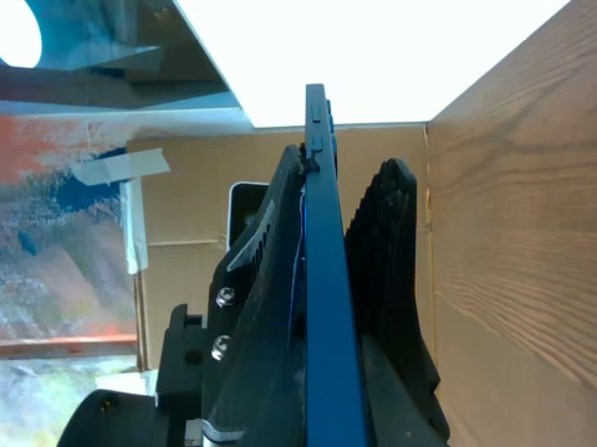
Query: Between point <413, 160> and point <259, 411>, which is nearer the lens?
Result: point <259, 411>
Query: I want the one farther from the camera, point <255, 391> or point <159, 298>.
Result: point <159, 298>
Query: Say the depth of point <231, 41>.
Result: 46.9 centimetres
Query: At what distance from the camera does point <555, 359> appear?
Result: 39.3 centimetres
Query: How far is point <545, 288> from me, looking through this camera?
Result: 40.7 centimetres
